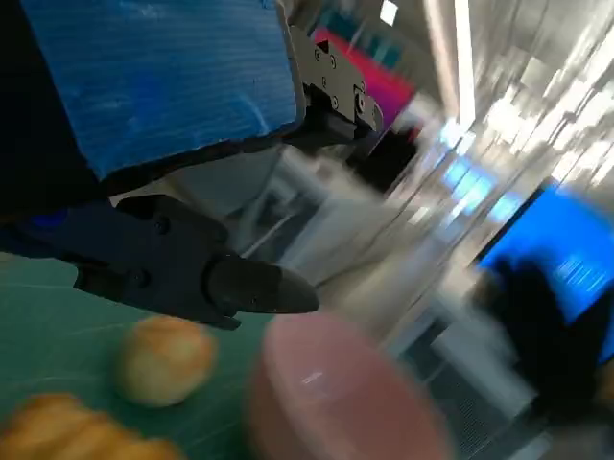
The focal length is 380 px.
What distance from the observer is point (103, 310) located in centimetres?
34.9

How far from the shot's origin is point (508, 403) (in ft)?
3.518

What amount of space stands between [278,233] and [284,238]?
0.034 metres

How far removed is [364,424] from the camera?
0.394 meters

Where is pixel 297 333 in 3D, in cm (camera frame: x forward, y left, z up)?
(38.6, 0.8, -10.3)

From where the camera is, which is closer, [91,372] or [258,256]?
[91,372]

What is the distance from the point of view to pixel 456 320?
1128 mm

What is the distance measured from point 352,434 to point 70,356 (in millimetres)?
279

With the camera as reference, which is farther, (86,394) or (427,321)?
(427,321)

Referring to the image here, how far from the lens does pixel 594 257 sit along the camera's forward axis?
113.5 centimetres

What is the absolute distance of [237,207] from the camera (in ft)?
5.208

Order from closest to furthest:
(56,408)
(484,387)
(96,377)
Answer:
1. (56,408)
2. (96,377)
3. (484,387)

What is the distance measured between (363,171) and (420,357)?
0.973 meters

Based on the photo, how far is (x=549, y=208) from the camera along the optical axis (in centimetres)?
114.4

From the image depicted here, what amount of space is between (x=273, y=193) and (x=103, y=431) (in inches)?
51.85

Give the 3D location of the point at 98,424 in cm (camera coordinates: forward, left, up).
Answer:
(21.0, 11.7, -10.8)

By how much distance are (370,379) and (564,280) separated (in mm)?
1048

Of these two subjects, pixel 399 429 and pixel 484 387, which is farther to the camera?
pixel 484 387

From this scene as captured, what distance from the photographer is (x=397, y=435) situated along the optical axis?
14.64 inches

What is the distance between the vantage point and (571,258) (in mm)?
1149

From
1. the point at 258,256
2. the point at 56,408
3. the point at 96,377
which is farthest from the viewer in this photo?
the point at 258,256

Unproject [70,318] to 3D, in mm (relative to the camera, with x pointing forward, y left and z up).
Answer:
(319, 201, -74)

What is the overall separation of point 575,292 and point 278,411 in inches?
48.72
